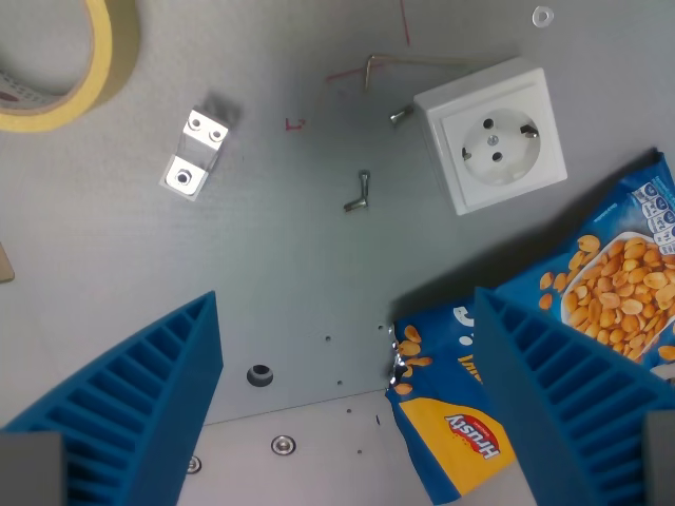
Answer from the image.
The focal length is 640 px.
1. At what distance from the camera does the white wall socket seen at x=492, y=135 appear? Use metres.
0.346 m
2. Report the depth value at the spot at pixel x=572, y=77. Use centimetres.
36.1 cm
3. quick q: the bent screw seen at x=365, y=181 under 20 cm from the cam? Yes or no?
no
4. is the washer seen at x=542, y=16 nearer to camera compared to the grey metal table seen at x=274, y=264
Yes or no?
yes
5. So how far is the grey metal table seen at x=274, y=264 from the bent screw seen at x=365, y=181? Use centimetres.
7.9 cm
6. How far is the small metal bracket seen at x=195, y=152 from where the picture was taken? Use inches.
14.0 in
